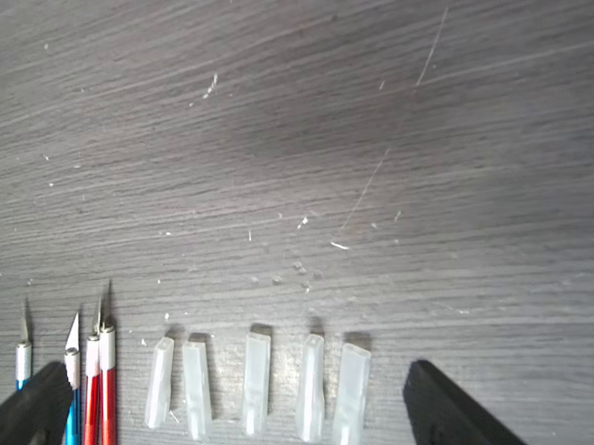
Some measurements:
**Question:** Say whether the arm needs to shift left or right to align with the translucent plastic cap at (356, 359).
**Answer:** right

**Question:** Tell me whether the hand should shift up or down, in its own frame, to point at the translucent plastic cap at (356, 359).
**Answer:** down

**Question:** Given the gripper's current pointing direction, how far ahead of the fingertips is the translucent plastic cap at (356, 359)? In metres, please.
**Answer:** 0.041

